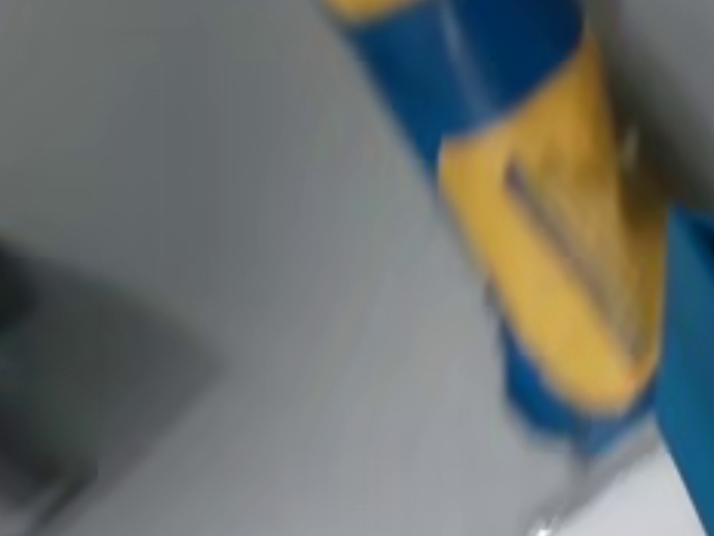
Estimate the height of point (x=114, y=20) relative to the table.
It's 0.0 centimetres up.
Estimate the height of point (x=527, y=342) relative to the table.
Its height is 2.7 centimetres.
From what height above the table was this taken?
It's 27.3 centimetres up.
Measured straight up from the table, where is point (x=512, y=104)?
It's 3.2 centimetres up.
